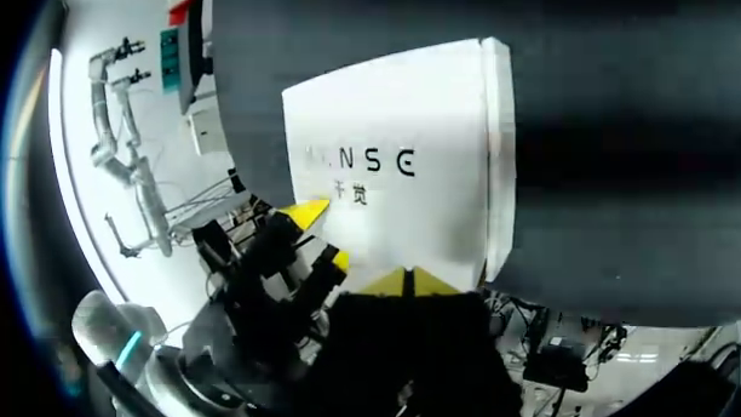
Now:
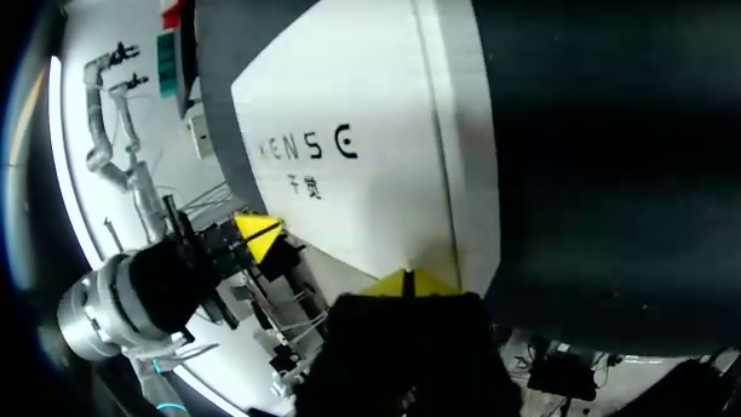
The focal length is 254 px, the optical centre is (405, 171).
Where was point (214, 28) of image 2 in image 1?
[241, 32]
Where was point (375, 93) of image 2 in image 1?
[450, 131]
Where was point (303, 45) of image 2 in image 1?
[386, 84]
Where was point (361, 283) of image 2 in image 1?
[361, 281]
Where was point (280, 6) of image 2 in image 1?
[331, 29]
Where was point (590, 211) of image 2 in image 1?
[576, 207]
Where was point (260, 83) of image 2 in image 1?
[328, 101]
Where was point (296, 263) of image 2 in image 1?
[293, 260]
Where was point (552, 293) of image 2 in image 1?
[551, 267]
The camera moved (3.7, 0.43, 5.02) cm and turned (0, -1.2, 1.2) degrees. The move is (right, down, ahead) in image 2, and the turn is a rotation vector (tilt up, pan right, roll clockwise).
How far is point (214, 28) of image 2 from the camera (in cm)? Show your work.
In image 1: (241, 32)
Lens distortion: too large to triangulate
Depth by eye ≈ 30.0 cm
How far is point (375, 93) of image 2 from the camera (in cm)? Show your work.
In image 1: (450, 131)
Lens distortion: small
Corrected for the turn = (450, 131) rotated by (0, 1.2, -1.2) degrees = (455, 130)
Disparity in x = 455 - 375 = 80 px
Pixels from centre = 455 - 405 = 50 px
Depth = (focal length × move right - pixels from centre × move ahead) / disparity = (254 × 3.7 - 50 × 5.02) / 80 = (939.8 - 251) / 80 = 688.8 / 80 = 8.6 cm
